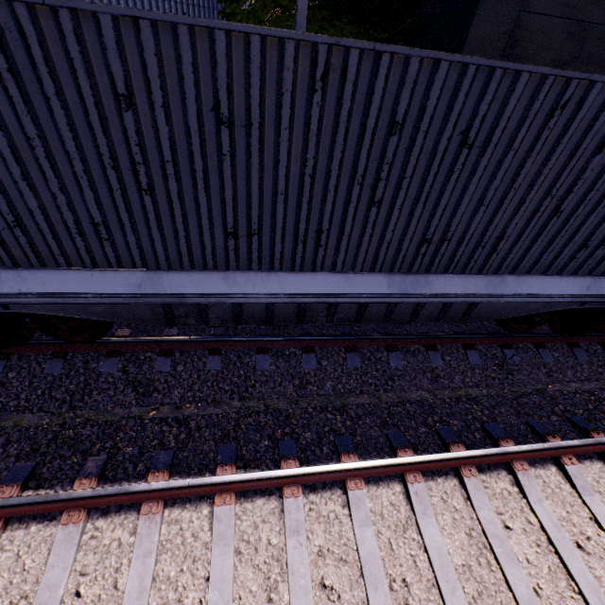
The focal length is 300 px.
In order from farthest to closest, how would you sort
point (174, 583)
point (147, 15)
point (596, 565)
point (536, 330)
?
point (536, 330)
point (596, 565)
point (174, 583)
point (147, 15)

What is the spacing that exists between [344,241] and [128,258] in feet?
8.75

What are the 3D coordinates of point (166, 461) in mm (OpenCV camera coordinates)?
(-1644, 1930, 3666)

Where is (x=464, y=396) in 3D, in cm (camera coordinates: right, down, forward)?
(271, 157, 506)

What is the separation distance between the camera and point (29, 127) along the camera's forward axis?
2.66 metres

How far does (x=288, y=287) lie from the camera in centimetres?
404

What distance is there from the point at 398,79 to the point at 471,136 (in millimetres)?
1016

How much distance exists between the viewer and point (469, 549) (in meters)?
3.40

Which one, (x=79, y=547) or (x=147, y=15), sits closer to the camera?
(x=147, y=15)

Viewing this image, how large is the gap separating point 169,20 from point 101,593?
500 centimetres

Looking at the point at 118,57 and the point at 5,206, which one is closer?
the point at 118,57

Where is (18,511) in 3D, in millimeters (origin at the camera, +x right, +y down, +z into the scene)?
(-2933, 2162, 3123)

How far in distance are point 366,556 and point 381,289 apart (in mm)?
3090

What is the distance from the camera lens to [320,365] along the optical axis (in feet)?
16.8

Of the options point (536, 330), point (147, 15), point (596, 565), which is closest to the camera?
point (147, 15)

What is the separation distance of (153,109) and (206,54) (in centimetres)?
65

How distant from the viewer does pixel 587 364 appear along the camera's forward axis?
5.84 m

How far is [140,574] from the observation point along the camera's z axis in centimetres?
293

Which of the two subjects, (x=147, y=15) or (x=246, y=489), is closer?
(x=147, y=15)

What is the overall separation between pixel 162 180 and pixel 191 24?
132 centimetres

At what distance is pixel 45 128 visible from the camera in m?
2.71

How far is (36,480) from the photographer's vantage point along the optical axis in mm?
3451

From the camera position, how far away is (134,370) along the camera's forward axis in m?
4.66
